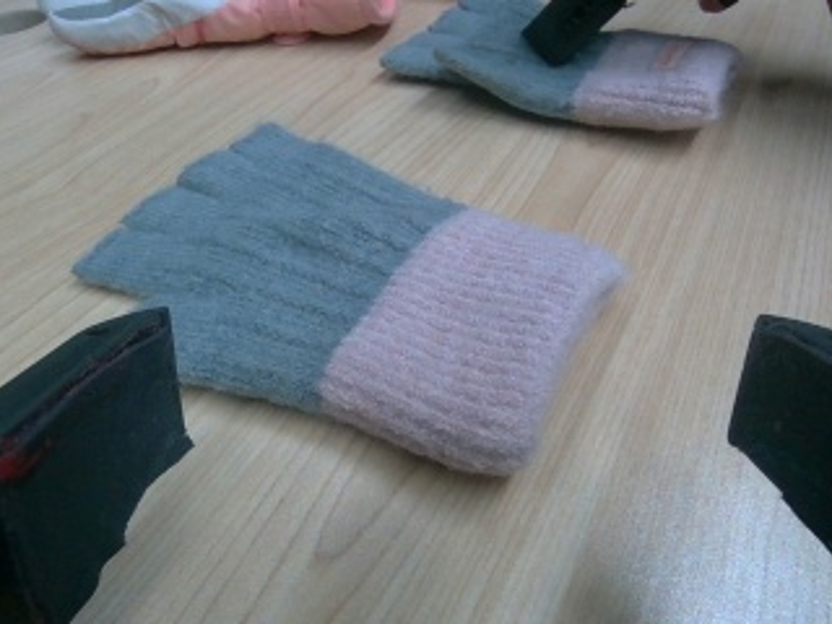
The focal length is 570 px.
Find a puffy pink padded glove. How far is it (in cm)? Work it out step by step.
Pixel: (118, 27)
Endpoints: (53, 27), (365, 27)
Size in the image = 365 - 53 = 312 px
Physical size ≈ 17.0 cm
Distance = focal length * physical size / size in the image = 570 * 17.0 / 312 = 31.1 cm
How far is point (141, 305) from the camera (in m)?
0.17
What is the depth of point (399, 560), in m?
0.12
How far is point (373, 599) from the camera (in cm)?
11.4
